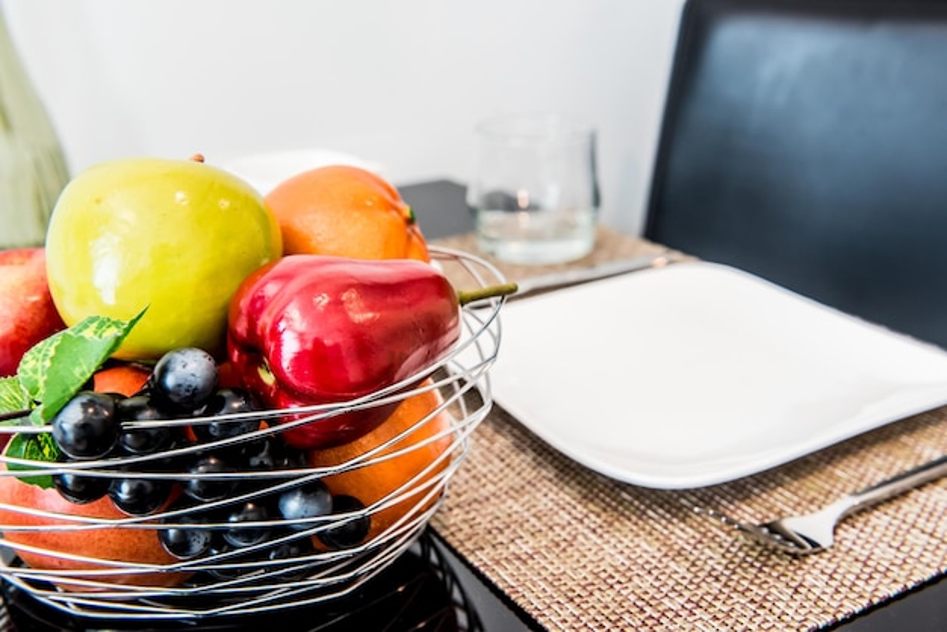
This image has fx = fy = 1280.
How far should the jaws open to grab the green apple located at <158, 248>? 0.079 m
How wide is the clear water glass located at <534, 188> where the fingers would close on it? 0.088 m
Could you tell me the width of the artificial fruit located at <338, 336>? 0.060 m
